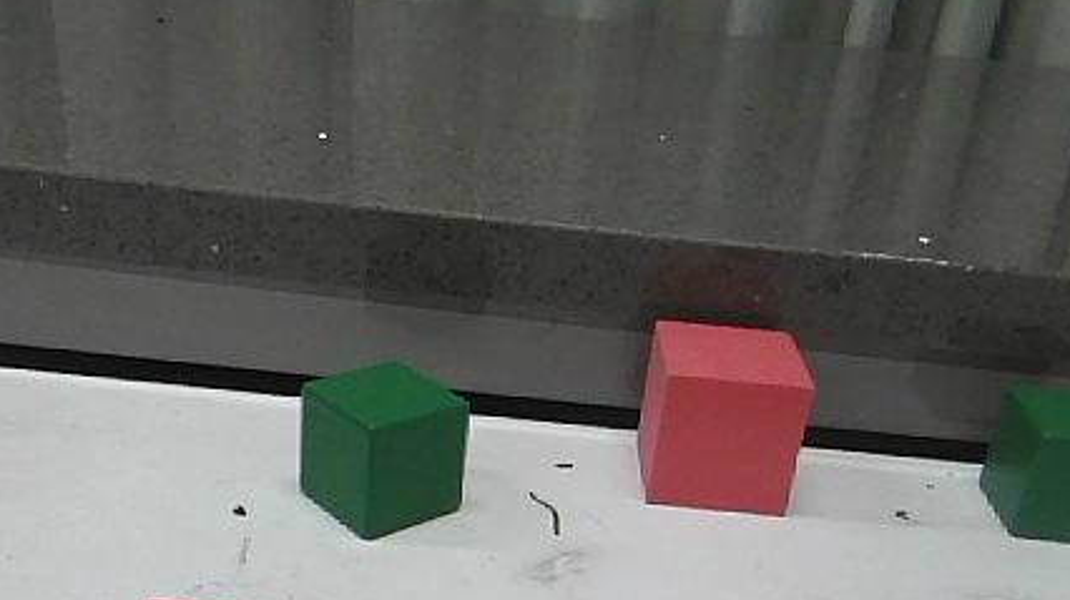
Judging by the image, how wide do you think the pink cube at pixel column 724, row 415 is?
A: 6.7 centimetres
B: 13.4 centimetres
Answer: A: 6.7 centimetres
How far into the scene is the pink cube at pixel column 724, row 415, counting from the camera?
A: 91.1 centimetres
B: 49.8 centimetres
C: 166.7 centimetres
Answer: B: 49.8 centimetres
